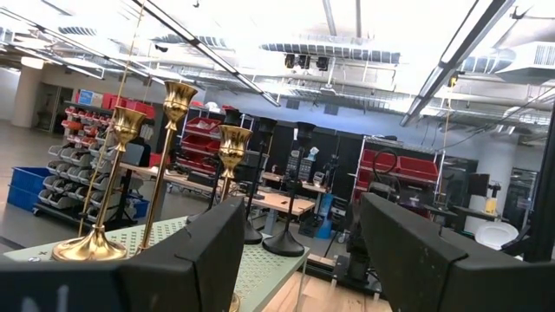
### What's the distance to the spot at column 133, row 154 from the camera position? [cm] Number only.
251.2

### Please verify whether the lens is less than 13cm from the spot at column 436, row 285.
yep

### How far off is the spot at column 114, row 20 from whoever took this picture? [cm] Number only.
414.6

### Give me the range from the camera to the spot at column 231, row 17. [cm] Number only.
385.2

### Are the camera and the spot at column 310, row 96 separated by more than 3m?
yep

